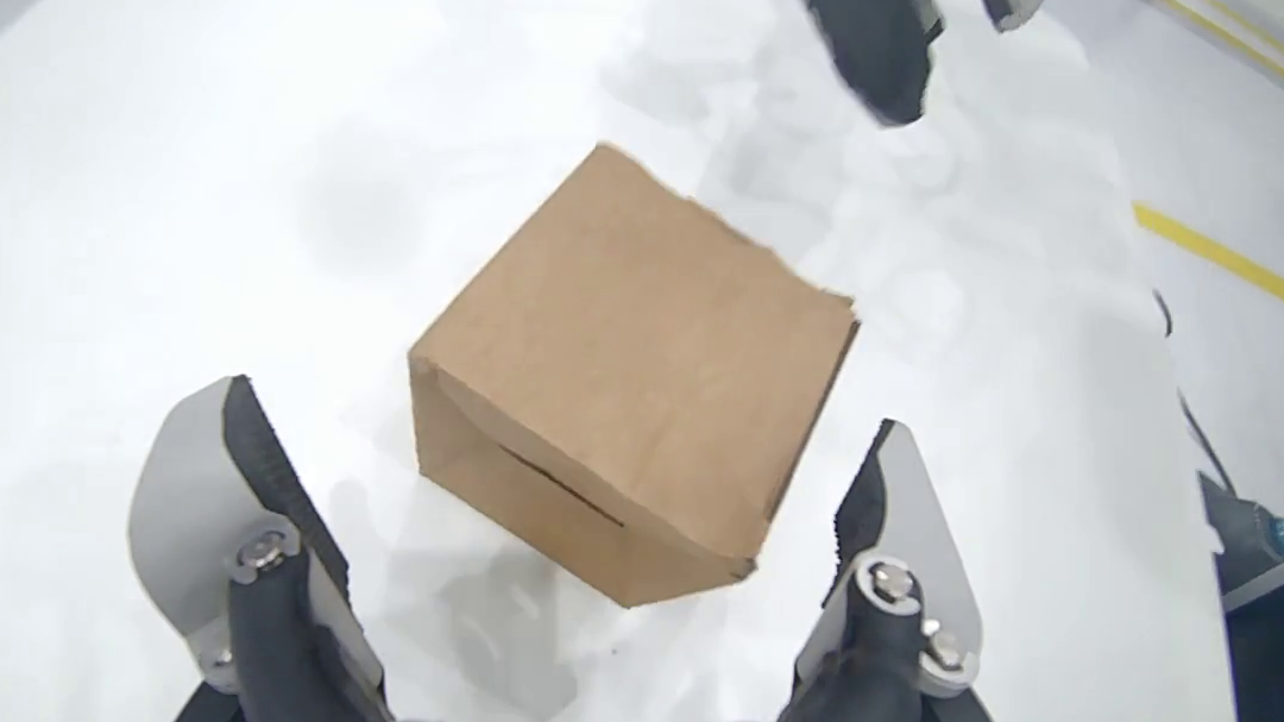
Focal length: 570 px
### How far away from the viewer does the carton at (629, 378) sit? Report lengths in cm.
Around 12 cm.

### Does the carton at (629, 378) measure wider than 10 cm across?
No

